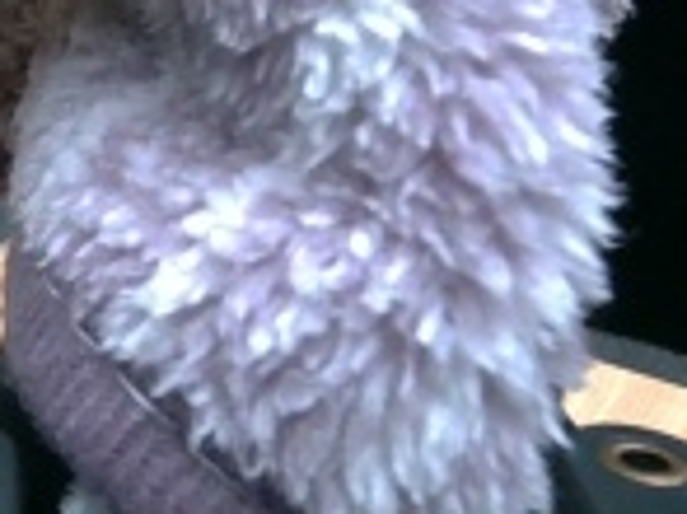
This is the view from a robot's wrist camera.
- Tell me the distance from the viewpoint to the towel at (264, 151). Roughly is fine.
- about 7 centimetres
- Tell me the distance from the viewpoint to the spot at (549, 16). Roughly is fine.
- about 7 centimetres
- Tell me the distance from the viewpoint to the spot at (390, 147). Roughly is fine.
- about 7 centimetres
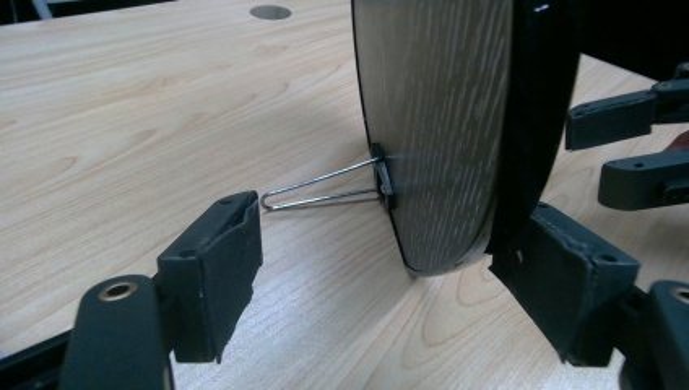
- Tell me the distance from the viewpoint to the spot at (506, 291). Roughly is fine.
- about 18 centimetres
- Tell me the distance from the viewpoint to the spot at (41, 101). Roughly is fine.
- about 26 centimetres
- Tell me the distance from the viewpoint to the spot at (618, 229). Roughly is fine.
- about 22 centimetres
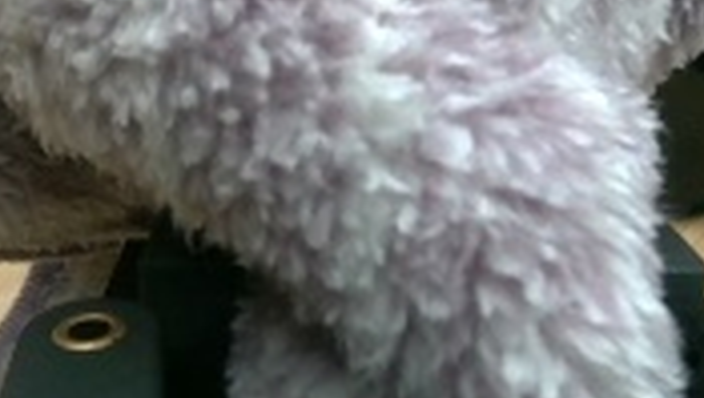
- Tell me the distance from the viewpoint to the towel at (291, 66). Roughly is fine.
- about 6 centimetres
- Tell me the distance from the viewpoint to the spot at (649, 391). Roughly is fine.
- about 6 centimetres
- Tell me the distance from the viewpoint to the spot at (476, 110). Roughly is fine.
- about 6 centimetres
